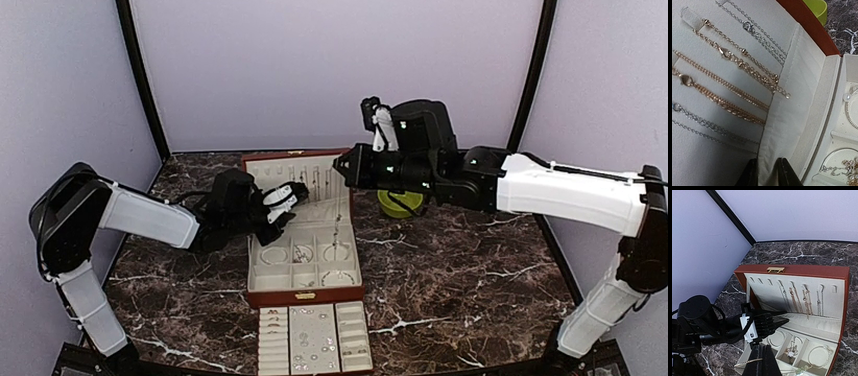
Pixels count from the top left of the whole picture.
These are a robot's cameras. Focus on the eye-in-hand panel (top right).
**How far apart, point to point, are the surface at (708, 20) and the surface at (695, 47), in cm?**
Approximately 2.2 centimeters

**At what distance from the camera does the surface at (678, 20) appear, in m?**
Approximately 0.061 meters

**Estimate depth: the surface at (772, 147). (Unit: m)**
Approximately 0.102 meters

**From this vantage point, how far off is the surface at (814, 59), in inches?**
Approximately 5.1 inches

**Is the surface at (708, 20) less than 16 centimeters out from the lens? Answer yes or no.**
Yes

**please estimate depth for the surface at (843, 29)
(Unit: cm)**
Approximately 21.9 centimeters

